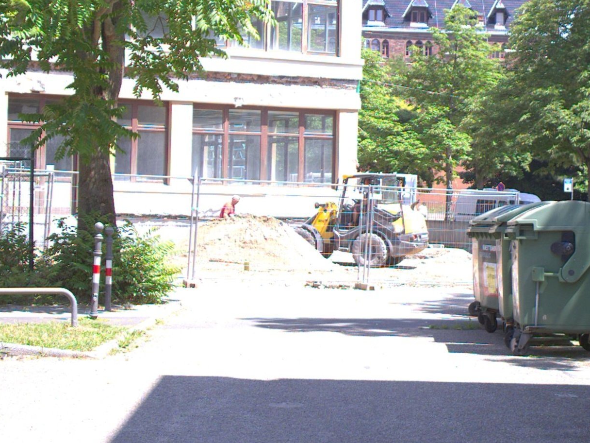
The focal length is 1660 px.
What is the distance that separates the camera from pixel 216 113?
188 ft

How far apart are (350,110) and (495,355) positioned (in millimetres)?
38314

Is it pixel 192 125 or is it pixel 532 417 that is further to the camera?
pixel 192 125

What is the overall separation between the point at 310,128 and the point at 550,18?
13906mm

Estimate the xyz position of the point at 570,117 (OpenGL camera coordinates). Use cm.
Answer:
(1012, 377, -6076)

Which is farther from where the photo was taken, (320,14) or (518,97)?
(518,97)

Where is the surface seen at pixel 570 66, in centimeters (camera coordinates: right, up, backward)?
(1033, 577, -6201)

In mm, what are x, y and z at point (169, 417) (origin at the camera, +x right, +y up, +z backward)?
(-816, -1264, -10862)

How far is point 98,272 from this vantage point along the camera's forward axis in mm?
21829

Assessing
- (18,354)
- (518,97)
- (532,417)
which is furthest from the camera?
(518,97)

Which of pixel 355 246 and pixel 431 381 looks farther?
pixel 355 246

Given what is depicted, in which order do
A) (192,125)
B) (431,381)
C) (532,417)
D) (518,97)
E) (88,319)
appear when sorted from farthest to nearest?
1. (518,97)
2. (192,125)
3. (88,319)
4. (431,381)
5. (532,417)

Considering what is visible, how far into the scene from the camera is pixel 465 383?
42.9ft

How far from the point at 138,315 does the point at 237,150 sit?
1264 inches

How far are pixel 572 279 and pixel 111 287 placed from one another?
19.1 ft

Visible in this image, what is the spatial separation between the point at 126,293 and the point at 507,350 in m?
6.85

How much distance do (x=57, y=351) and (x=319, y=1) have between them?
3978cm

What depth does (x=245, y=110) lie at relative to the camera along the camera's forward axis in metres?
52.0

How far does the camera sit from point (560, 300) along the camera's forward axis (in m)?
15.4

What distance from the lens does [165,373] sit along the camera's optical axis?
13.3 m

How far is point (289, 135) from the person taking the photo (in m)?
52.9

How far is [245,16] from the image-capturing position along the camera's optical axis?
67.1 feet

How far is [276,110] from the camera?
52.4 metres
